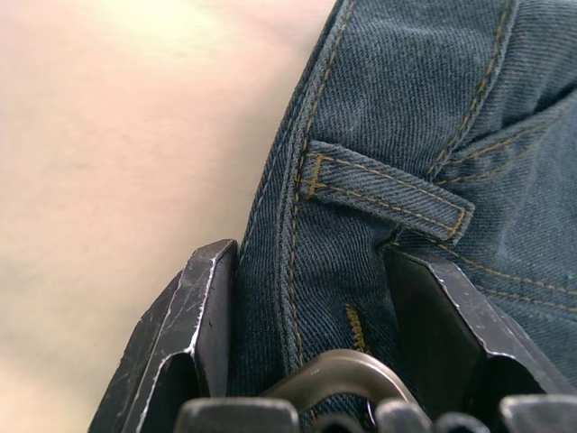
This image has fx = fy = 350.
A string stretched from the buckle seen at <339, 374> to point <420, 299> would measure 25 mm.
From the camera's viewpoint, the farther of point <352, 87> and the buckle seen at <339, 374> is point <352, 87>.
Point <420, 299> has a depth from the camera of 78 mm.
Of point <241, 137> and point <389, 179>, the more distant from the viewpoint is point <241, 137>.
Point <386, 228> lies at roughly 94 mm from the camera.
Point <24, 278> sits 97 mm from the camera.
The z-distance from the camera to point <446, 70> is 94 mm.
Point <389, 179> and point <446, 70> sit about 35 mm from each other.
